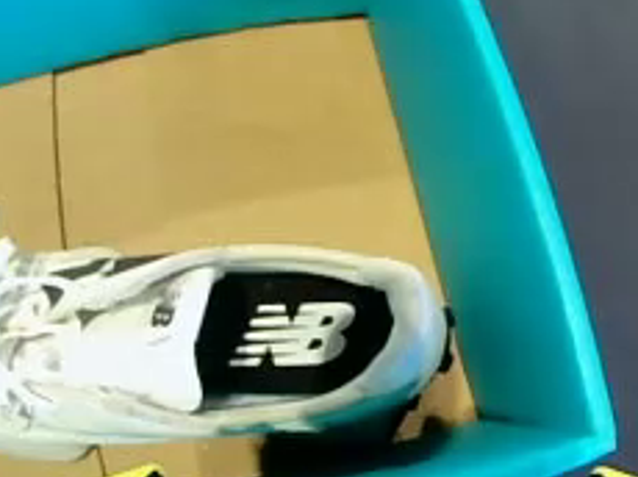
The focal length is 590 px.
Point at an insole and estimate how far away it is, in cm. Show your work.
Location: (276, 331)
Edges: (292, 273), (292, 395)
Size in the image = 395 - 273 = 122 px
True size ~ 4.6 cm
Depth = focal length * true size / size in the image = 590 * 4.6 / 122 = 22.2 cm
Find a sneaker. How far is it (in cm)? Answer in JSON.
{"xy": [59, 353], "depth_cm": 20.3}
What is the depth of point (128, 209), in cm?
31.6
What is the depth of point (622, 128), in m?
0.379
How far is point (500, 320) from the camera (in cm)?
25.6
